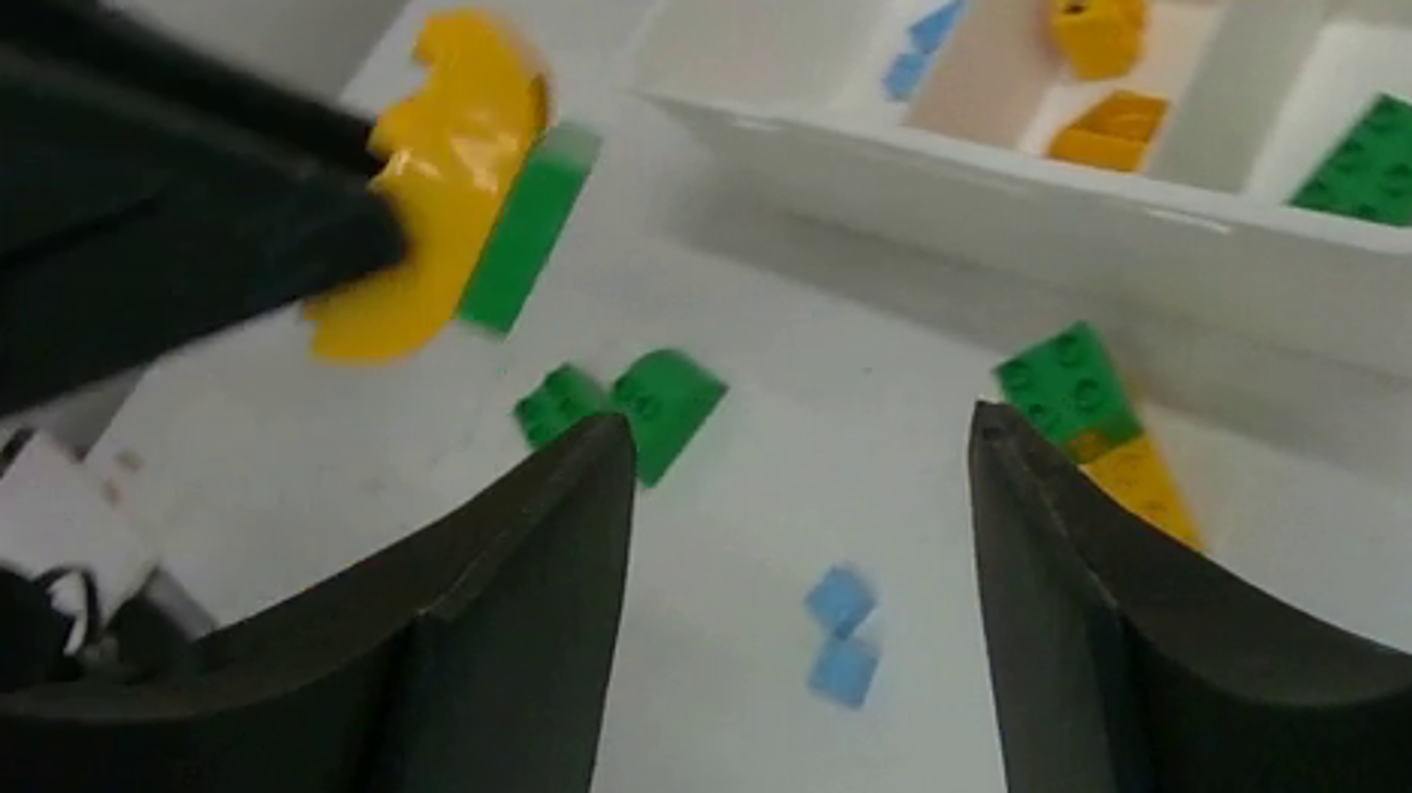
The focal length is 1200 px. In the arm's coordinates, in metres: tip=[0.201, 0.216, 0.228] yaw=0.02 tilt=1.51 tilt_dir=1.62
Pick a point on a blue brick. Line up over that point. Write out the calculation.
Blue brick: at (840, 601)
Going straight down, the gripper lands at: (1238, 787)
Error right in the picture ≈ -0.108 m
Error up in the picture ≈ 0.066 m
Picture right, in the arm's axes = (cos(yaw), sin(yaw)) = (cos(0.02), sin(0.02)) = (1.000, 0.020)
Picture up, in the arm's axes = (-sin(yaw), cos(yaw)) = (-0.020, 1.000)
Move = error right × picture right + error up × picture up = -0.108 × (1.000, 0.020) + 0.066 × (-0.020, 1.000) = (-0.109, 0.064) m
Goal = tip + move = (0.201, 0.216) + (-0.109, 0.064) = (0.092, 0.280) m
Distance to move = √((-0.109)² + 0.064²) = 0.126 m
Lined up before moving (within 0.02 m)? 0.126 ≥ 0.02, so no
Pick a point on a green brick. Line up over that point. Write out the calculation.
Green brick: at (1401, 152)
Going straight down, the gripper lands at: (1238, 787)
Error right in the picture ≈ 0.085 m
Error up in the picture ≈ 0.159 m
Picture right, in the arm's axes = (cos(yaw), sin(yaw)) = (cos(0.02), sin(0.02)) = (1.000, 0.020)
Picture up, in the arm's axes = (-sin(yaw), cos(yaw)) = (-0.020, 1.000)
Move = error right × picture right + error up × picture up = 0.085 × (1.000, 0.020) + 0.159 × (-0.020, 1.000) = (0.082, 0.161) m
Goal = tip + move = (0.201, 0.216) + (0.082, 0.161) = (0.283, 0.377) m
Distance to move = √(0.082² + 0.161²) = 0.181 m
Lined up before moving (within 0.02 m)? 0.181 ≥ 0.02, so no
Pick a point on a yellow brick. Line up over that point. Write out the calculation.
Yellow brick: at (1132, 474)
Going straight down, the gripper lands at: (1238, 787)
Error right in the picture ≈ -0.007 m
Error up in the picture ≈ 0.079 m
Picture right, in the arm's axes = (cos(yaw), sin(yaw)) = (cos(0.02), sin(0.02)) = (1.000, 0.020)
Picture up, in the arm's axes = (-sin(yaw), cos(yaw)) = (-0.020, 1.000)
Move = error right × picture right + error up × picture up = -0.007 × (1.000, 0.020) + 0.079 × (-0.020, 1.000) = (-0.009, 0.079) m
Goal = tip + move = (0.201, 0.216) + (-0.009, 0.079) = (0.192, 0.295) m
Distance to move = √((-0.009)² + 0.079²) = 0.080 m
Lined up before moving (within 0.02 m)? 0.080 ≥ 0.02, so no
